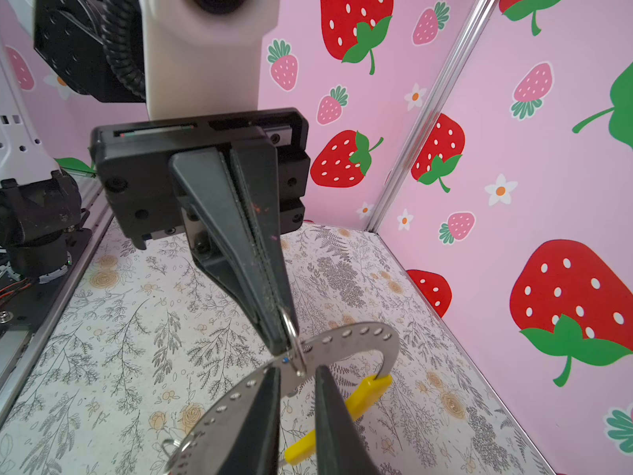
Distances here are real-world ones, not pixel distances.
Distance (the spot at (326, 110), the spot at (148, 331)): 60.1 cm
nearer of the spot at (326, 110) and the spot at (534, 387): the spot at (534, 387)
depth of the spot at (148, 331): 37.1 cm
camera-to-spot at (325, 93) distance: 66.3 cm
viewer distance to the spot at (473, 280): 62.8 cm
